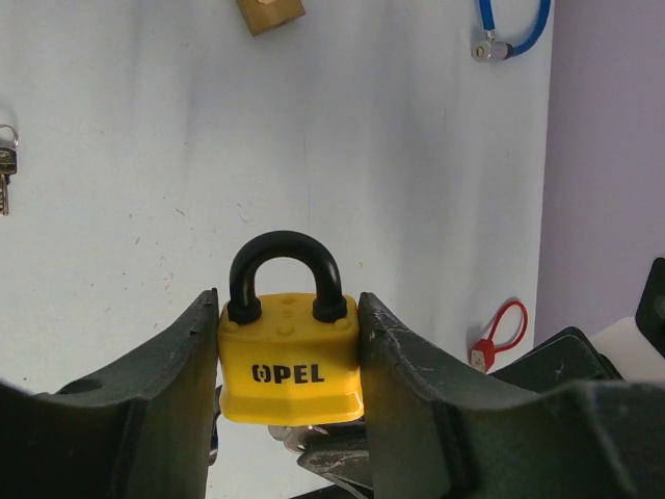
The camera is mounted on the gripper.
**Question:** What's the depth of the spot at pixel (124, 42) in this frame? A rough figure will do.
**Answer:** 29cm

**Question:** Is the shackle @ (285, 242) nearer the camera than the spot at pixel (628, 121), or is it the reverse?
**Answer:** The shackle @ (285, 242)

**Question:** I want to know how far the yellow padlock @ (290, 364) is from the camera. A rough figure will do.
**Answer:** 13cm

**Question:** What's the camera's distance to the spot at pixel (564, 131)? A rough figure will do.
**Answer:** 71cm

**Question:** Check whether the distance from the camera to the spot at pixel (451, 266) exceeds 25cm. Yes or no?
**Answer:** Yes

